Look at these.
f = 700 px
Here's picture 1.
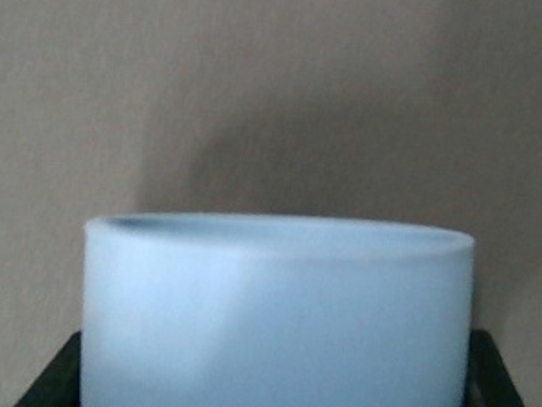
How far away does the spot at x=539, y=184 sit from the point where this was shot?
Approx. 17.7 cm.

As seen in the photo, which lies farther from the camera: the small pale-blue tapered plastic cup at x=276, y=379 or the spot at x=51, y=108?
The spot at x=51, y=108.

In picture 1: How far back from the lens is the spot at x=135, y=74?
Approx. 18.0 cm.

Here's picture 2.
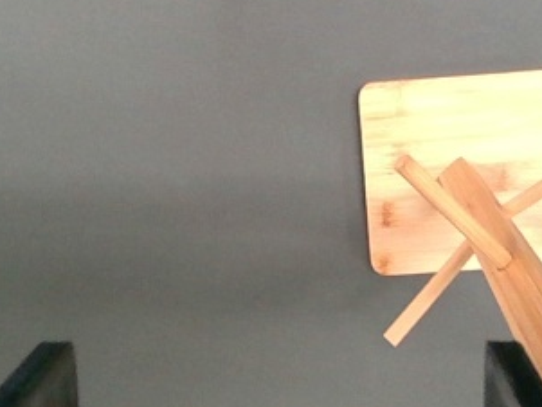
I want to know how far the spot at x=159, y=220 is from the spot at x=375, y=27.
Approx. 24.3 cm.

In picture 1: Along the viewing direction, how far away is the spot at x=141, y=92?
Approx. 18.1 cm.

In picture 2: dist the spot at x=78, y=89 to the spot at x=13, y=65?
Approx. 5.8 cm.

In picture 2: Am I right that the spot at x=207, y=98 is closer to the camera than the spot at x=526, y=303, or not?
No.

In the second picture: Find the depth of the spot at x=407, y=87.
Approx. 54.2 cm.

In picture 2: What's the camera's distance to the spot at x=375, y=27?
Approx. 54.2 cm.

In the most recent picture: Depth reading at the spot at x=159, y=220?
Approx. 60.6 cm.

